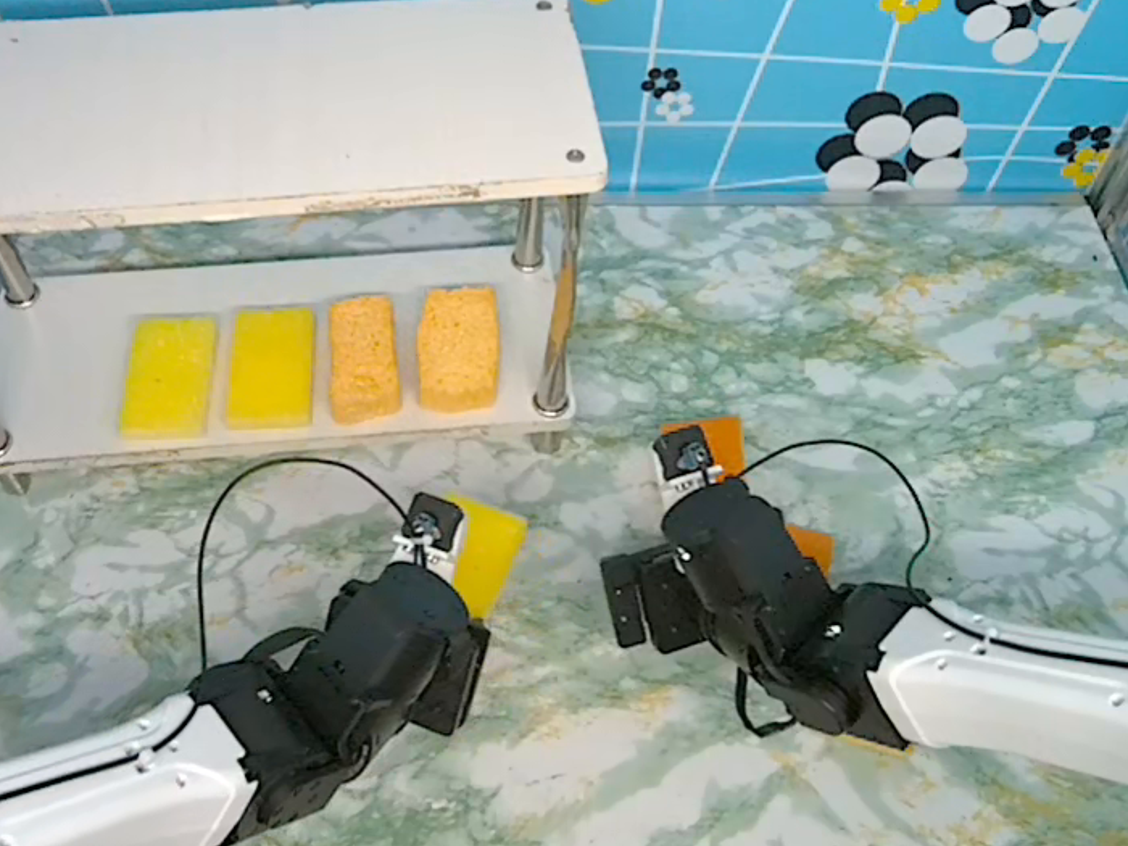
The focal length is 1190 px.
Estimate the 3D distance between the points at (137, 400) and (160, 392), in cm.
1.9
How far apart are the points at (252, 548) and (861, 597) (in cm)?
51.1
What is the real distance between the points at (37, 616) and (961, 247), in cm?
92.4
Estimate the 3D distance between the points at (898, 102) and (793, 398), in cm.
33.5
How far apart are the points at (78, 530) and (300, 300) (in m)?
0.27
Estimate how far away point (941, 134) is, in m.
1.21
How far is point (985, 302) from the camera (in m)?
1.15
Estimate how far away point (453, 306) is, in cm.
102.0
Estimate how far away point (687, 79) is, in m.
1.17
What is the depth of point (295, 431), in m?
0.98
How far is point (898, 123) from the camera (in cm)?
120.4
